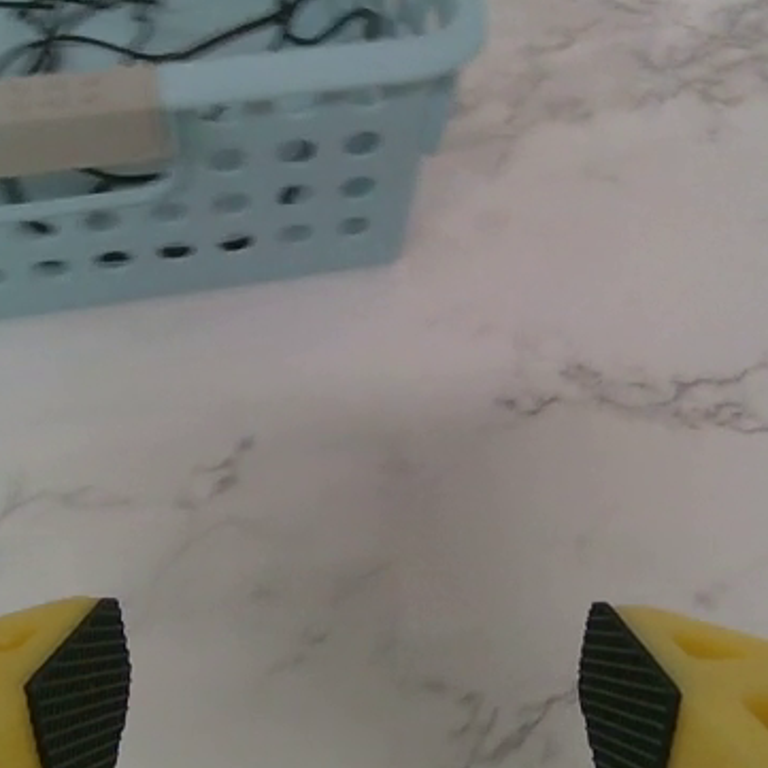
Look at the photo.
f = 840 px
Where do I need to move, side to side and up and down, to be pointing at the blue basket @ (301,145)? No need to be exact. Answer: 1 cm to the left and 3 cm up
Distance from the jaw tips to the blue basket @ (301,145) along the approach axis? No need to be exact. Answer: 11 cm
